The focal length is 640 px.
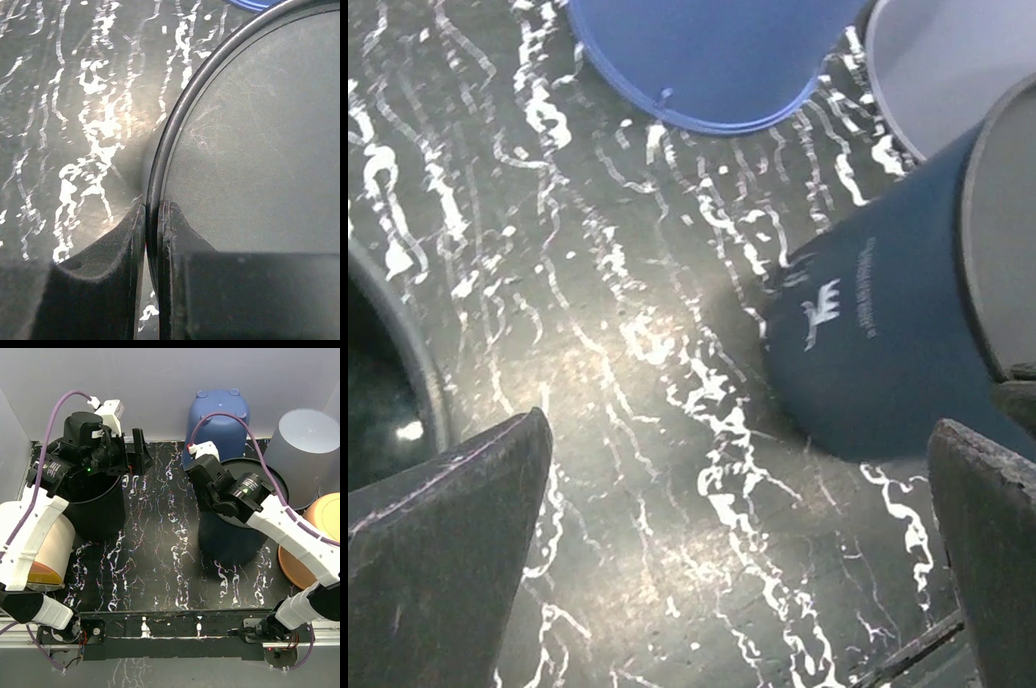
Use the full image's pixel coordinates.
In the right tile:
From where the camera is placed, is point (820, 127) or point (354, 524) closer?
point (354, 524)

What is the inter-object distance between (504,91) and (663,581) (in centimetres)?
40.1

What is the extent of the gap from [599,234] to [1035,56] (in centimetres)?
37.2

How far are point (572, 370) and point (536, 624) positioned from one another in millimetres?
182

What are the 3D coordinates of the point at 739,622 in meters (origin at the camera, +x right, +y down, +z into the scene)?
(0.038, 0.219, 0.496)

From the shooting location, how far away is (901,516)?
0.549 metres

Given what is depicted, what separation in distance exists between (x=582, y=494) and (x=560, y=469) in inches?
0.98

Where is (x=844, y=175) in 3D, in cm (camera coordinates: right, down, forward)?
(14.4, -15.9, 59.1)

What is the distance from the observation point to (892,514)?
54.7 cm

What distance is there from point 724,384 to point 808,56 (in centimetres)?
26.8

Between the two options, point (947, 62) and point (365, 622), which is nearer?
point (365, 622)

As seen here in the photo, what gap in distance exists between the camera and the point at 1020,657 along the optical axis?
94 mm

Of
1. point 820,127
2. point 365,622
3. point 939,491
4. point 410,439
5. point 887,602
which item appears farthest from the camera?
point 820,127

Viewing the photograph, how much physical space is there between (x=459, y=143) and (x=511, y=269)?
105 millimetres

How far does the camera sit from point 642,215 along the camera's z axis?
0.529 m

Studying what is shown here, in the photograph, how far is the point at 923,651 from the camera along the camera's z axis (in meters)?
0.535

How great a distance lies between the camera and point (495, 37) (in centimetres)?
52.0

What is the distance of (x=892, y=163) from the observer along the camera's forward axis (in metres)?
0.609

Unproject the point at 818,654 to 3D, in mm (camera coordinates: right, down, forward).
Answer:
(104, 254, 508)

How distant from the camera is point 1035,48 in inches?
18.62

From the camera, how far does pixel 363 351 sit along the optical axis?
0.453 metres

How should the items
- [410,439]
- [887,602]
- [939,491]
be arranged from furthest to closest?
[887,602] → [410,439] → [939,491]
